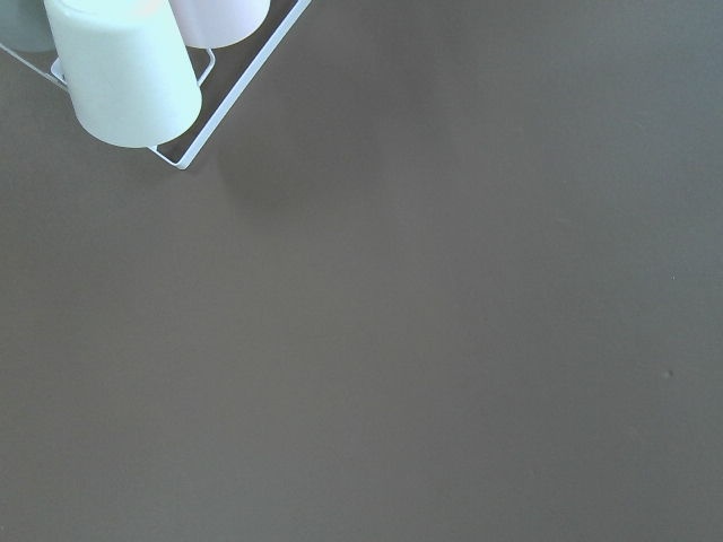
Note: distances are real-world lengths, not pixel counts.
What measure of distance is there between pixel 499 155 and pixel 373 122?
0.10 meters

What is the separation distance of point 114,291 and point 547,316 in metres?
0.33

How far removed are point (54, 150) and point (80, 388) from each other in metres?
0.19

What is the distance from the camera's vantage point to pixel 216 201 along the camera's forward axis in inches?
15.98

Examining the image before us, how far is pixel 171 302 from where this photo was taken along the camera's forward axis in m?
0.40

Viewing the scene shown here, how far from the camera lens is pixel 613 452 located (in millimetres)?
387

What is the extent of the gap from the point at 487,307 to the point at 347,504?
7.11 inches

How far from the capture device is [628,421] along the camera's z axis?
0.39 meters

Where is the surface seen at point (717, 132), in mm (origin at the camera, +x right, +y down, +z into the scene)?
(268, -107, 394)

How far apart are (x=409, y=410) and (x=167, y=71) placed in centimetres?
27.8

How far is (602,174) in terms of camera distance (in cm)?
39.6

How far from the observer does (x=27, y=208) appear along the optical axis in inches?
16.19

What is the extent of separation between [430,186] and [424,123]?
0.161 feet

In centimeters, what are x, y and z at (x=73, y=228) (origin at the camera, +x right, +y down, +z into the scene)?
(-22.4, -3.5, 40.9)

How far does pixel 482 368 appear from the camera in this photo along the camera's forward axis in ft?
1.29

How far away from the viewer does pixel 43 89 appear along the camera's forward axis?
415 mm

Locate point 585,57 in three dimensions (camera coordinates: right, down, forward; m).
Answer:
(0.171, -0.166, 0.400)

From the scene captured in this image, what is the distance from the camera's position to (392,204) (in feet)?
1.32
